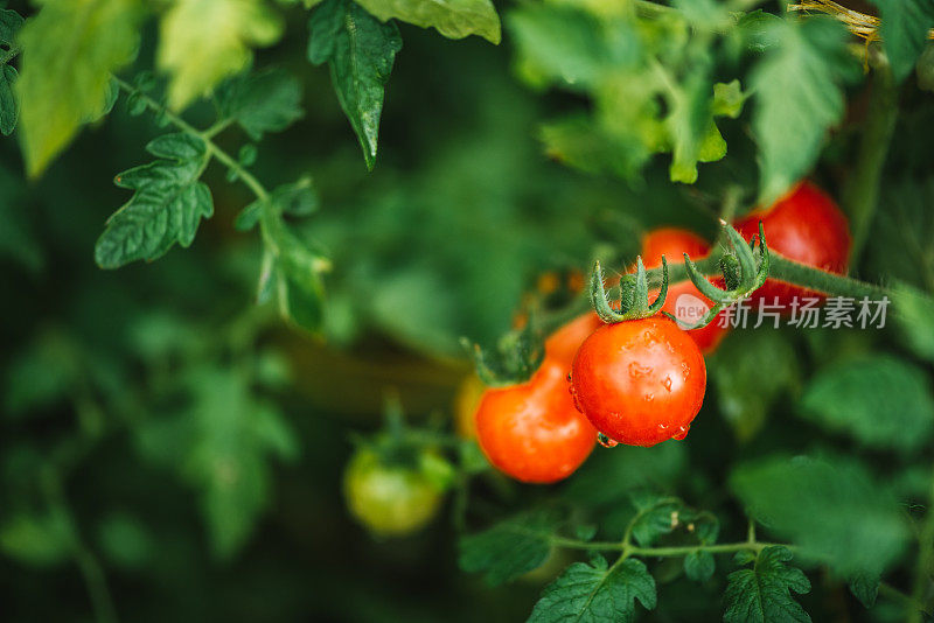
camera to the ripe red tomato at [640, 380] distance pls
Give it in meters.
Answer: 0.187
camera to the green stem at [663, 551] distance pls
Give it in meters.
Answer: 0.206
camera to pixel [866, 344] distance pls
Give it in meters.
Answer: 0.251
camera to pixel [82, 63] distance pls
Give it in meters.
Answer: 0.173
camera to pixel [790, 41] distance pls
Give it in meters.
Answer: 0.161
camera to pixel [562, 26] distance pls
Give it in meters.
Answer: 0.167
